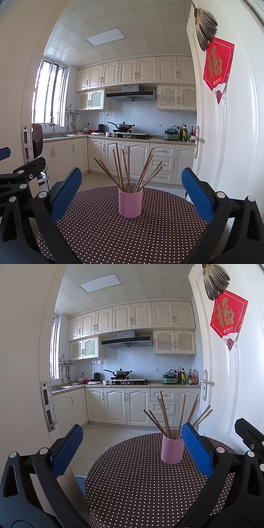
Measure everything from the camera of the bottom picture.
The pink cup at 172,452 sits 36.1 cm from the camera.
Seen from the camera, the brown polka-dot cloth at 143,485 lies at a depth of 28.9 cm.
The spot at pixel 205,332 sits 74.4 cm from the camera.
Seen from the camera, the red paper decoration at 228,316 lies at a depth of 42.7 cm.
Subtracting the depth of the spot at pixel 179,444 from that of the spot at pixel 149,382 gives 183.5 cm.
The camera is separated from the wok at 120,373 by 219.7 cm.
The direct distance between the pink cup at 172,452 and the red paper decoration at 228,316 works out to 72.1 cm.
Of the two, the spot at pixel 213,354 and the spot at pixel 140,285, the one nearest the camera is the spot at pixel 213,354.
